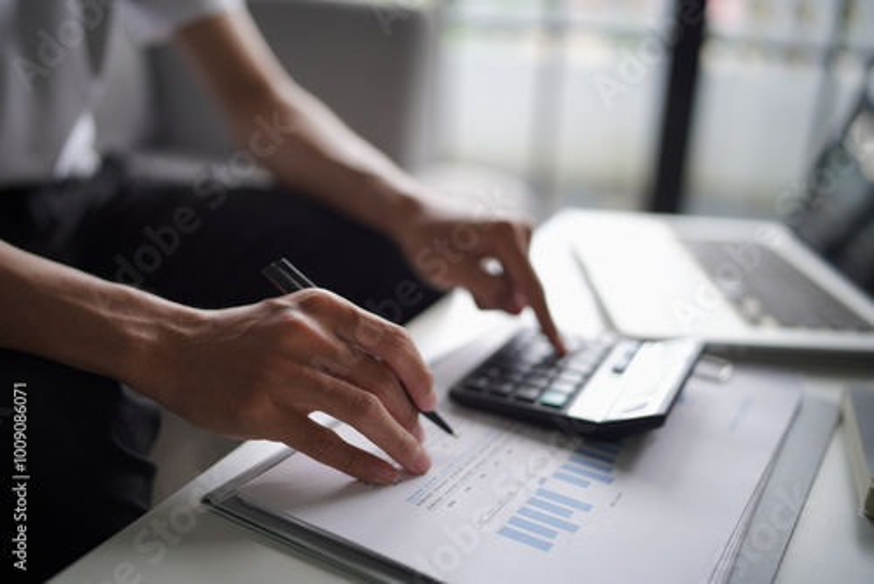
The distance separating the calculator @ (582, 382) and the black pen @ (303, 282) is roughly 7 inches.
